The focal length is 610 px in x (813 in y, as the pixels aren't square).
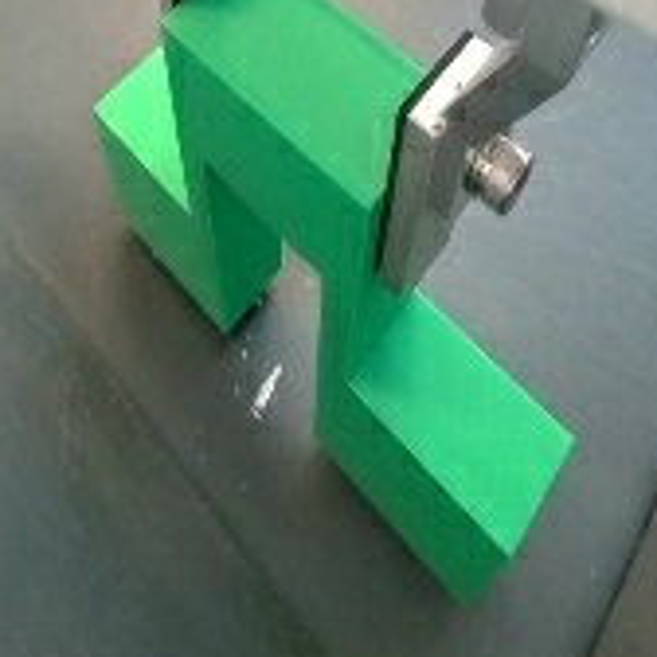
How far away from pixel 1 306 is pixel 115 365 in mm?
43

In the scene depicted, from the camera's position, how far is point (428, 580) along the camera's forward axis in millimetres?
205

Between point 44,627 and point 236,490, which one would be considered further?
point 236,490

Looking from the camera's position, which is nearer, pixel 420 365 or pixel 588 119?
pixel 420 365

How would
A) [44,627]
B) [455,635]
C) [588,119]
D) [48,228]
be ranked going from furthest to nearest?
[588,119], [48,228], [455,635], [44,627]

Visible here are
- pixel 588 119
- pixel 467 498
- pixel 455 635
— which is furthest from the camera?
pixel 588 119

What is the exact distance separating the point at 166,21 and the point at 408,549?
0.144 m

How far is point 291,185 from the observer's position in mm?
134

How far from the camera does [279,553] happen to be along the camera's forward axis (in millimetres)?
203

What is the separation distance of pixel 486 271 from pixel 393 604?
10.4cm

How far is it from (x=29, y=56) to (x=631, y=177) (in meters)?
0.272

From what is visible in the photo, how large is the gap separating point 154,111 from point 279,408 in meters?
0.089

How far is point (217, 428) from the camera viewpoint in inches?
8.47

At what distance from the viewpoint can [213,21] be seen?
0.137 meters

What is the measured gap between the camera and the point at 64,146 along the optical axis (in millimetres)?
251

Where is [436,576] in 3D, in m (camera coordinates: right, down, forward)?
(0.034, 0.060, 0.206)

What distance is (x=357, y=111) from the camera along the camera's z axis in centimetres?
12.8

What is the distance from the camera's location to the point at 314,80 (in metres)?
0.131

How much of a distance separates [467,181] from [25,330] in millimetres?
151

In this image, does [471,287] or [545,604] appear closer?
[545,604]

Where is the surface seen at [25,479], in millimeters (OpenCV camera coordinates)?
(-81, 30, 157)

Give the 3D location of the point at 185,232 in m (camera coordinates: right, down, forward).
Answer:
(-0.047, -0.024, 0.196)

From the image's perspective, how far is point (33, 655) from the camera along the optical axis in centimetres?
12.8
